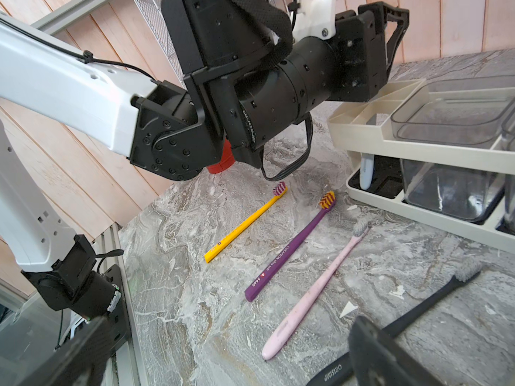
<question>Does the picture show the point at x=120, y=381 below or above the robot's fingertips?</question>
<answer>The point at x=120, y=381 appears below the robot's fingertips in the picture.</answer>
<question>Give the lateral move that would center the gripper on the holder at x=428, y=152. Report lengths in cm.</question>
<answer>It's 17.3 cm to the right.</answer>
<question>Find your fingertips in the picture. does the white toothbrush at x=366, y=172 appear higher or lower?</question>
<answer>In the picture, the white toothbrush at x=366, y=172 appears higher than the fingertips.</answer>
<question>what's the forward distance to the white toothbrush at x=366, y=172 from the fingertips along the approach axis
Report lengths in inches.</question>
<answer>9.2 in in the pointing direction.</answer>
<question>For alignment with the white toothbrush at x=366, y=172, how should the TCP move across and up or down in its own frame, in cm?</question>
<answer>Shift 17.2 cm to the right and 3.4 cm down.</answer>
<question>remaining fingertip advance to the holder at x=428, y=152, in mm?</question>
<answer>Close to 149 mm.</answer>
